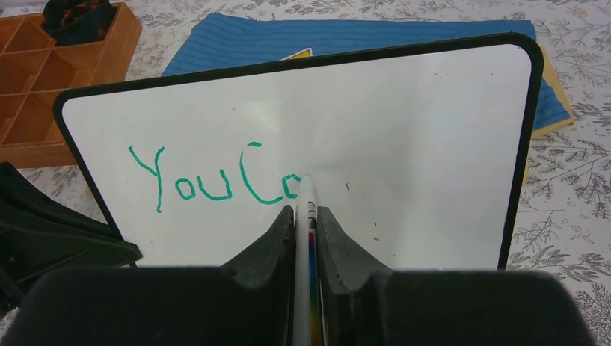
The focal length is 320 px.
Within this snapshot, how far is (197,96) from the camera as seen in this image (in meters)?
0.203

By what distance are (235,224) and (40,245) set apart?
0.476 ft

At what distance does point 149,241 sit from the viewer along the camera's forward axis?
0.858 ft

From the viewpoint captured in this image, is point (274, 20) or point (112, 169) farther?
point (274, 20)

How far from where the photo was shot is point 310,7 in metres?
0.503

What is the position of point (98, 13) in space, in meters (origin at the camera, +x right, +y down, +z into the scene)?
(-0.299, -0.230, 0.465)

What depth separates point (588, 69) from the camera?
37.9 cm

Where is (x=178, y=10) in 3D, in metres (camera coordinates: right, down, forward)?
(-0.216, -0.276, 0.548)

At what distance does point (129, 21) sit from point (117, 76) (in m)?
0.101

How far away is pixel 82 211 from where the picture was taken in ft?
1.290

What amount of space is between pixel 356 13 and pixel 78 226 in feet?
1.449

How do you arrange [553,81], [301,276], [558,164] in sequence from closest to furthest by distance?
[301,276], [558,164], [553,81]

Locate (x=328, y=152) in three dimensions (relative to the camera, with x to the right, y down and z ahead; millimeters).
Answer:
(15, -14, 210)

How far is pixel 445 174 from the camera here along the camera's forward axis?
20.9 centimetres

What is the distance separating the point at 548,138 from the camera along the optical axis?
347mm

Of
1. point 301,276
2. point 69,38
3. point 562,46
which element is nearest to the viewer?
point 301,276

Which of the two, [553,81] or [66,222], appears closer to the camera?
[66,222]

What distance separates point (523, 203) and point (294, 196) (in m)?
0.247

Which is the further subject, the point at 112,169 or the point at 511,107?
the point at 112,169

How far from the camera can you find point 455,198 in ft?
0.710

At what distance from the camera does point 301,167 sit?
21.7 cm

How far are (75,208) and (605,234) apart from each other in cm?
57.3
